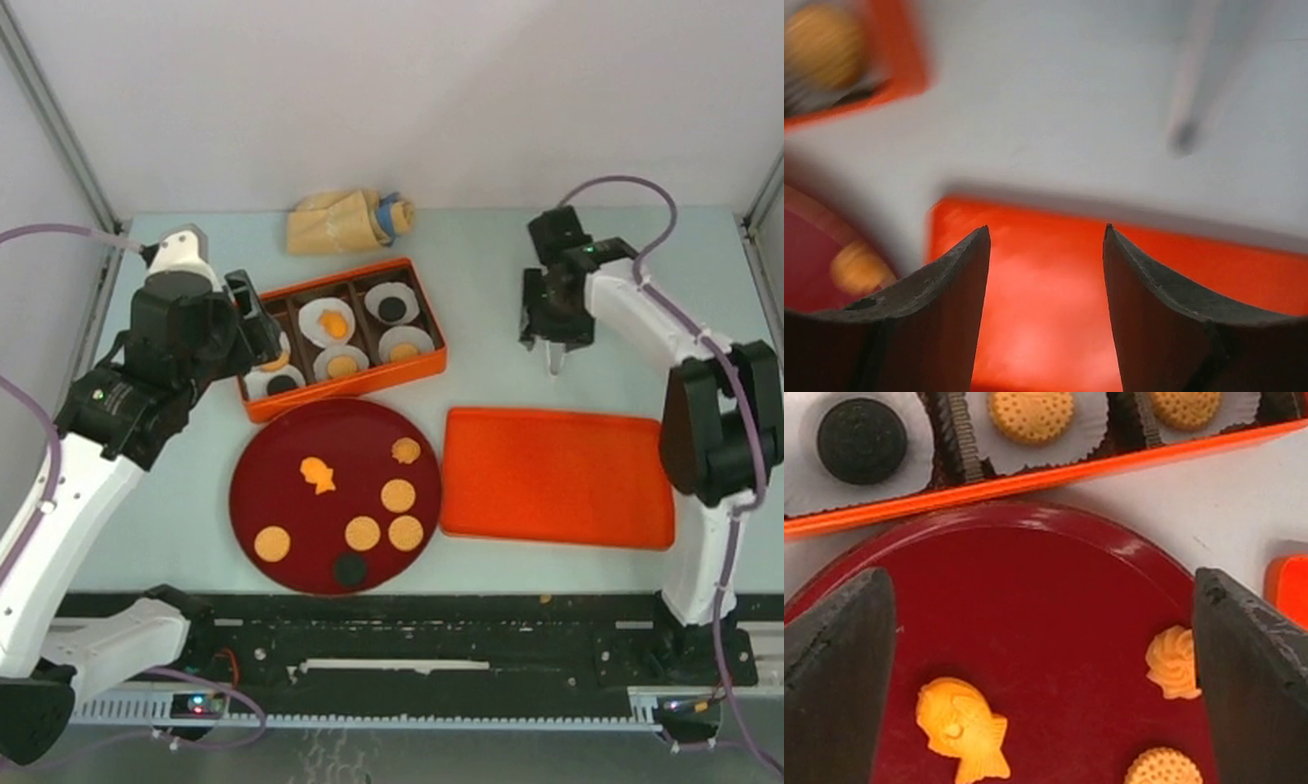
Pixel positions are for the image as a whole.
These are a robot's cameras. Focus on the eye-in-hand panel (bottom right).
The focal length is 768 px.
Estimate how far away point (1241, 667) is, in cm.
10.9
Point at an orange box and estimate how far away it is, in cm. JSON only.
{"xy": [1040, 473], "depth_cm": 38.5}
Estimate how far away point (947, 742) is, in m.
0.387
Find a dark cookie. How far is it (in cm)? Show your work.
Pixel: (863, 441)
Edges: (816, 441), (907, 441)
Span in pixels = 907 - 816 = 91 px
Real span ≈ 4.7 cm
Distance = focal length * real span / span in pixels = 768 * 4.7 / 91 = 39.7 cm
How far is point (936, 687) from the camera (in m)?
0.390
